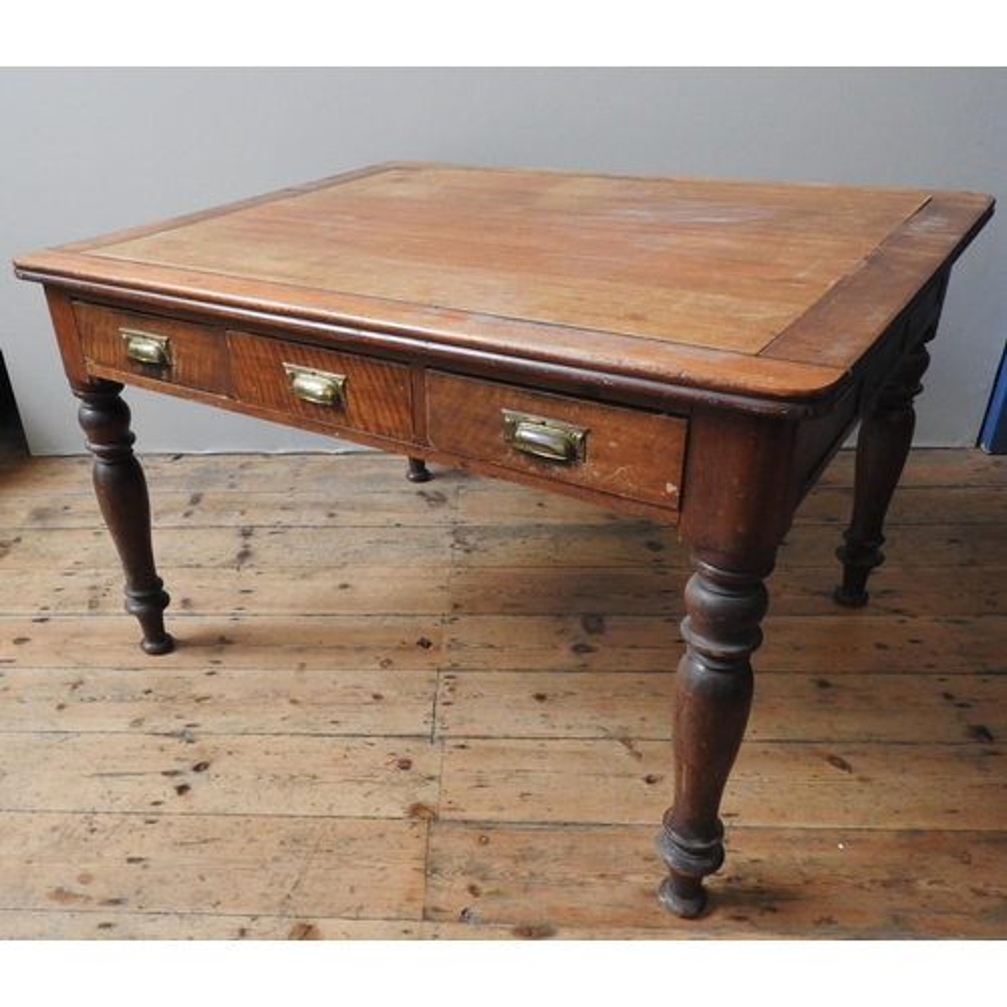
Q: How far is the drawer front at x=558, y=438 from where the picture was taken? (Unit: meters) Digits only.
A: 2.1
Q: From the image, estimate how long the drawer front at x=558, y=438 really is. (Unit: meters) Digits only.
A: 0.4
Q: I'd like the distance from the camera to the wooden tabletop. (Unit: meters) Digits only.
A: 2.4
